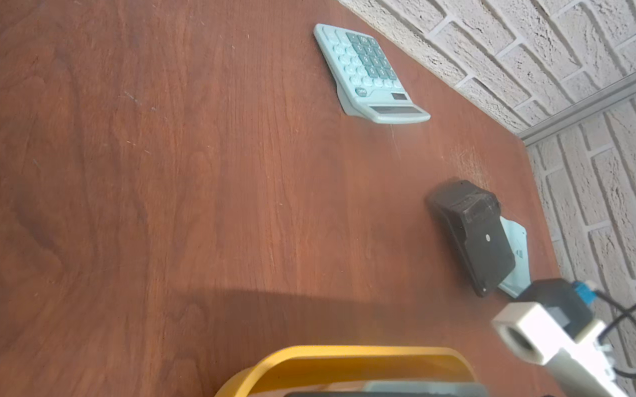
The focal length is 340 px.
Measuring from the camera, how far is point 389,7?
0.548 m

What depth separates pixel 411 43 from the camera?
59.5 centimetres

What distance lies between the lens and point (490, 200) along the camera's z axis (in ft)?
1.545

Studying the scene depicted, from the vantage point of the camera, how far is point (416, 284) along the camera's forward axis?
0.383 metres

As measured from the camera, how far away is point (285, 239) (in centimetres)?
29.6

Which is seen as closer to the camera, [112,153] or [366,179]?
[112,153]

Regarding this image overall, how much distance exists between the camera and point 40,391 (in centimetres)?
17.2

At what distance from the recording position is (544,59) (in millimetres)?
643

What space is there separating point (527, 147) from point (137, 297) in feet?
2.945

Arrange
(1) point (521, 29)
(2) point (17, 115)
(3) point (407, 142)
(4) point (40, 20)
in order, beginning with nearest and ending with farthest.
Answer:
(2) point (17, 115)
(4) point (40, 20)
(3) point (407, 142)
(1) point (521, 29)

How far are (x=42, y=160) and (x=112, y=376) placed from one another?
12.8 centimetres

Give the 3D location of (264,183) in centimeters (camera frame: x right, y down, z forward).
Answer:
(-4.7, -1.0, 30.4)

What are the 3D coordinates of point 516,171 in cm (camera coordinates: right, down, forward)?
(42.5, -5.1, 70.9)

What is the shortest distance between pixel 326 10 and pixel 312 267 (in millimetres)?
332

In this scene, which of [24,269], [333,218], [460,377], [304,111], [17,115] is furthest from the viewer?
[304,111]

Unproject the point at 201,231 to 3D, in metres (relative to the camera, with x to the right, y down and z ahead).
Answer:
(-0.086, 0.025, 0.254)

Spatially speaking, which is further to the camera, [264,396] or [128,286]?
[128,286]

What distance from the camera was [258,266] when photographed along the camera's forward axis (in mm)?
271

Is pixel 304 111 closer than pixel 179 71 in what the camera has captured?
No

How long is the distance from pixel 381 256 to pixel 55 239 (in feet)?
0.911

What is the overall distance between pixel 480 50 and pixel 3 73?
0.654 metres

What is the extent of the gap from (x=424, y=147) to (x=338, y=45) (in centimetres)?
18.7

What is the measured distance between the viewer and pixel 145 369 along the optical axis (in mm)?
201
